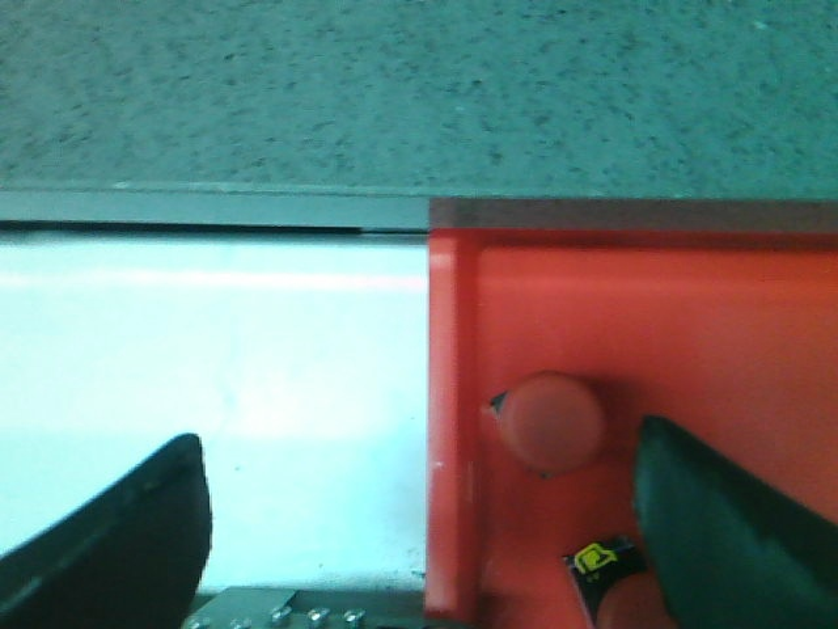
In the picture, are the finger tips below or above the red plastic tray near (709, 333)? below
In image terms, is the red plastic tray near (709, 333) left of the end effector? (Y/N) N
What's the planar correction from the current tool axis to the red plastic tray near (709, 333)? 136 millimetres to the right, 53 millimetres down
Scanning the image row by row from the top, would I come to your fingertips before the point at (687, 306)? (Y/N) N
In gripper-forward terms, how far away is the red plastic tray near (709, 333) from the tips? ~188 millimetres
